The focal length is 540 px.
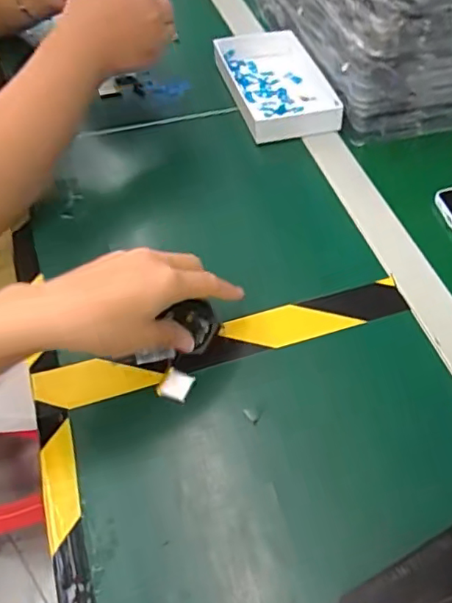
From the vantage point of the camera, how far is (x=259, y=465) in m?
0.357

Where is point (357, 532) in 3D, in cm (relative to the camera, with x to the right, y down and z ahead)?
(8.4, 14.8, 31.3)

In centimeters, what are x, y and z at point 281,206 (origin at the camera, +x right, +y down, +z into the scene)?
(6.2, -9.0, 56.4)

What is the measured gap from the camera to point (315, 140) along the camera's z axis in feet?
2.000

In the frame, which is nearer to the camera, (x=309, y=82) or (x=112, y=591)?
(x=112, y=591)

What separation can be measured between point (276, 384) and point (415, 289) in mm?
150

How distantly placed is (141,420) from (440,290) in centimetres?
26.3

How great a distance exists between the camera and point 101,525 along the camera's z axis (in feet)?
1.112

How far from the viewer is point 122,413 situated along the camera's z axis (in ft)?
1.303

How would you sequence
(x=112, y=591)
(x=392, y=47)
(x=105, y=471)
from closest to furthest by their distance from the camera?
(x=112, y=591), (x=105, y=471), (x=392, y=47)

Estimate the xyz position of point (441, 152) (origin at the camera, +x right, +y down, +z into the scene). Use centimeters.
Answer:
(26.4, -17.4, 65.0)

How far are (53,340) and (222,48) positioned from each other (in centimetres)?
48.9

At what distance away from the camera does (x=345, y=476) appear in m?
0.344

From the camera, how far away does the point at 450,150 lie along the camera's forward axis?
2.134 feet

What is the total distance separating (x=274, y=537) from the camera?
0.321 meters

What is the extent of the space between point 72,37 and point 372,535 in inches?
19.05

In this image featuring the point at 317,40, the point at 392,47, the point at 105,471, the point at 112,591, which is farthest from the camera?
the point at 317,40

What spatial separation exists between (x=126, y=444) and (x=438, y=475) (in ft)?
0.715

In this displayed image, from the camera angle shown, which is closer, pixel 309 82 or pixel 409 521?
pixel 409 521

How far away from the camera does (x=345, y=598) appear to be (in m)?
0.274

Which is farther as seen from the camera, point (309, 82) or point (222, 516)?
point (309, 82)

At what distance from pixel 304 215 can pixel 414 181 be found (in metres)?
0.212

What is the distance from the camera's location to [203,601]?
0.299m
